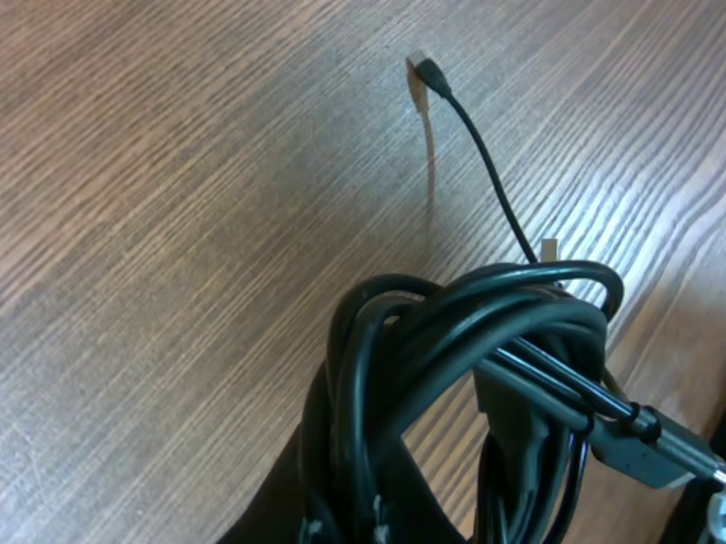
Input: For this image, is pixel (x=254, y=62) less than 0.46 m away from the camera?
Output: Yes.
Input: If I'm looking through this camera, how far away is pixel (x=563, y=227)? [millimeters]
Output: It's roughly 285 mm from the lens.
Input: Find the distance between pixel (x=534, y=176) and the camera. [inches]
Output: About 11.0 in.
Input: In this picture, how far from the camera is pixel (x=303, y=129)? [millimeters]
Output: 227 mm from the camera.
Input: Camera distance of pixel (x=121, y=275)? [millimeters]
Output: Somewhere near 195 mm.
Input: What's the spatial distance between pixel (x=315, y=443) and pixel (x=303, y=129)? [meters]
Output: Roughly 0.176 m.
